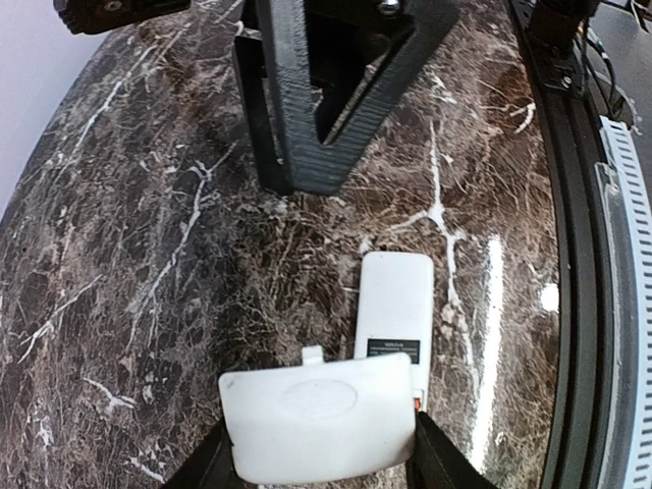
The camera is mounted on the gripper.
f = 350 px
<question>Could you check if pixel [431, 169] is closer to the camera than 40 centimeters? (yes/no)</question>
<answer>Yes.</answer>
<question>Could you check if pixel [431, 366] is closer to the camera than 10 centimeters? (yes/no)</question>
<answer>No.</answer>
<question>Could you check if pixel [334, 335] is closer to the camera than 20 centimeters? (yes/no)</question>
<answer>No.</answer>
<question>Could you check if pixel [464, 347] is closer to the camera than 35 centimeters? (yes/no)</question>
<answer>Yes.</answer>
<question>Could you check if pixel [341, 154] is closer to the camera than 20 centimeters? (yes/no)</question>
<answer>Yes.</answer>
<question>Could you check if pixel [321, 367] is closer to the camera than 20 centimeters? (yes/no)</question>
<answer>Yes.</answer>
